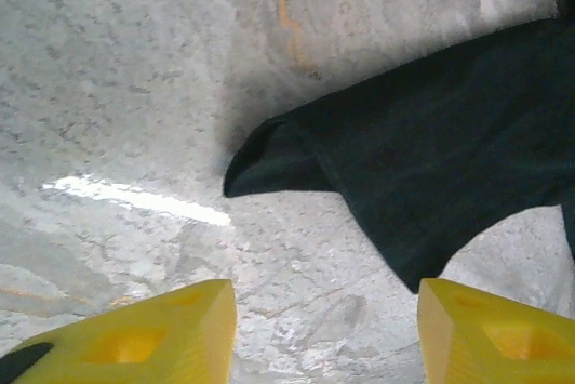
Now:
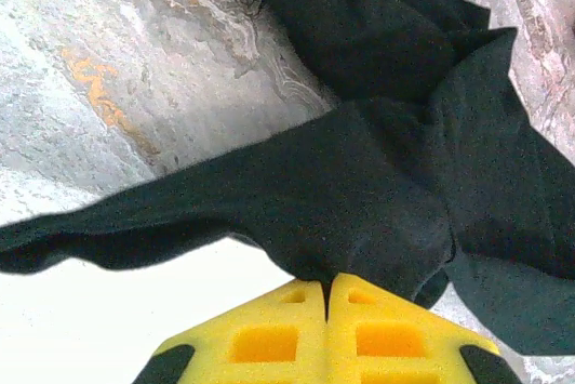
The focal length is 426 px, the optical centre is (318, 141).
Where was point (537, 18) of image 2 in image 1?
out of view
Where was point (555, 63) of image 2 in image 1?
out of view
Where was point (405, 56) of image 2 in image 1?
out of view
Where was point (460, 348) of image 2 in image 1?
on the gripper
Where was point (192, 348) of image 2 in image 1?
on the gripper
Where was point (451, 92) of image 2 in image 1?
out of view
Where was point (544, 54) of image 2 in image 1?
out of view
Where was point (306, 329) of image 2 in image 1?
on the gripper
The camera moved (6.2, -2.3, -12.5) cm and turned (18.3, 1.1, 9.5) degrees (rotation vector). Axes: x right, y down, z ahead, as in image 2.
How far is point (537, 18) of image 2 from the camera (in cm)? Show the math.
Match in image 1: out of view, so can't triangulate
Depth by eye ≈ 48.3 cm
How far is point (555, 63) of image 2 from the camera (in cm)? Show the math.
Match in image 1: out of view, so can't triangulate
Depth by eye ≈ 51.1 cm
